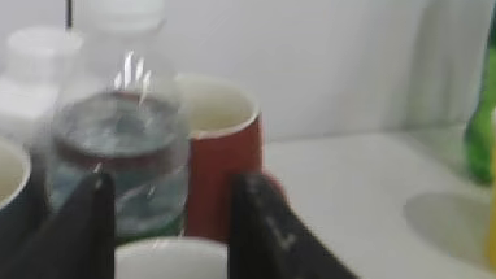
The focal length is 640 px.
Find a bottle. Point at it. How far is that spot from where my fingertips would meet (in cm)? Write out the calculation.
Where the fingertips would meet: at (169, 216), depth ≈ 12.0 cm
Bottle: at (118, 125), depth ≈ 24.6 cm
Forward = object depth − fingertip depth = 24.6 − 12.0 = 12.6 cm
Right of the fingertips ≈ -1.7 cm
Down from the fingertips ≈ -0.2 cm
Straight-line distance = √(forward² + right² + down²) = √(12.6² + (-1.7)² + (-0.2)²) = 12.7 cm
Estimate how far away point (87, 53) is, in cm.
24.8
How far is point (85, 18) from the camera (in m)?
0.239
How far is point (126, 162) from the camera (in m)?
0.242
